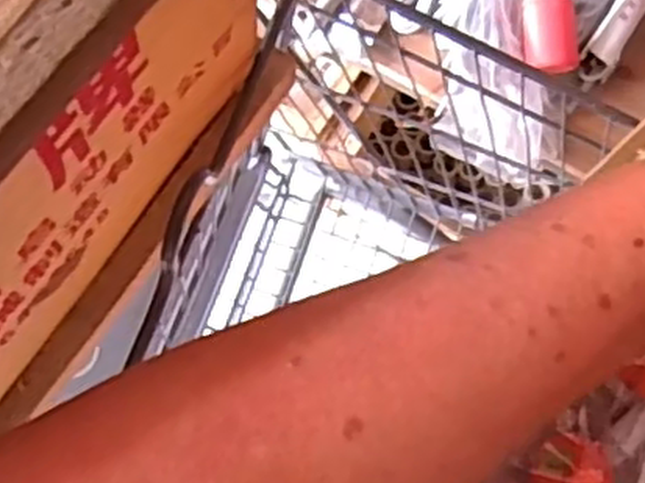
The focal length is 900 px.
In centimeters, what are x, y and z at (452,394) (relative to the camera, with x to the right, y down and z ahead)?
(3.2, 3.8, 22.1)

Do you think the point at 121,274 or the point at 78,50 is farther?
the point at 121,274

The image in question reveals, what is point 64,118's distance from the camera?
0.930ft

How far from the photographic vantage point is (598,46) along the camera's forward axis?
804mm

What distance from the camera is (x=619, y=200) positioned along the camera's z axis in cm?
23.6

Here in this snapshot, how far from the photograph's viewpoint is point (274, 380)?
0.220m

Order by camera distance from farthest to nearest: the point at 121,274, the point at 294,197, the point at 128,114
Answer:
1. the point at 294,197
2. the point at 121,274
3. the point at 128,114

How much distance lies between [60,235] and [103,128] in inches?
2.05

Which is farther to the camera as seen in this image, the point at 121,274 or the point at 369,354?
the point at 121,274

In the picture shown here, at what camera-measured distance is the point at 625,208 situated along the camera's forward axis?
0.771ft

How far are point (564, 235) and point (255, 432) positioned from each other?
0.309 feet

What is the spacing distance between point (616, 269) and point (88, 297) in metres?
0.270

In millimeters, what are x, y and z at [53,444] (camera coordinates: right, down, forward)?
(-63, 48, 222)

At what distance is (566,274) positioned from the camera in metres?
0.230

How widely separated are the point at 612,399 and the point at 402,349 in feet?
1.080

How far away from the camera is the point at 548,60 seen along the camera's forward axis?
31.22 inches

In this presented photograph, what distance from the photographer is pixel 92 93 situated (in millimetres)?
289

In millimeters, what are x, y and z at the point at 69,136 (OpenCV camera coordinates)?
(-80, -33, 295)

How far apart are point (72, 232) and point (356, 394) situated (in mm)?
179

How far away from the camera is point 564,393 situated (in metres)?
0.239

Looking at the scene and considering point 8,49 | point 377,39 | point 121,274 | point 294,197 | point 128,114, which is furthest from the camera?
point 294,197

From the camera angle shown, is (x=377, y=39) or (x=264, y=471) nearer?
(x=264, y=471)
